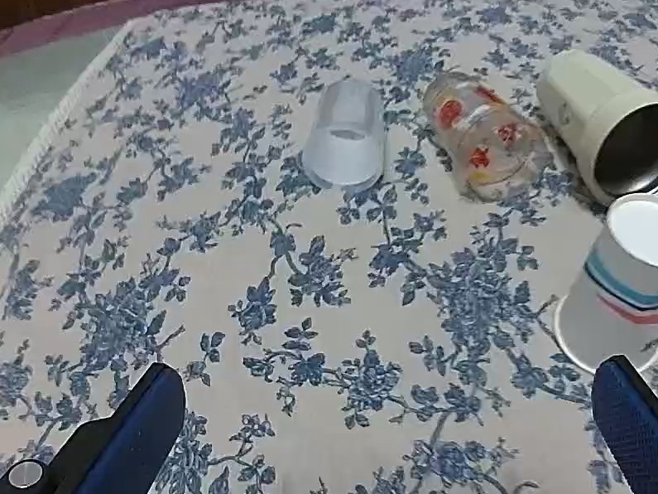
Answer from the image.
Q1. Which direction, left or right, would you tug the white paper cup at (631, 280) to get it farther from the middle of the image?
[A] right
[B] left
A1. [A] right

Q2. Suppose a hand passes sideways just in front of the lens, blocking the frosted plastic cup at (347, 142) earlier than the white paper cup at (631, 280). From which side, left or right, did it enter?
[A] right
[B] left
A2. [B] left

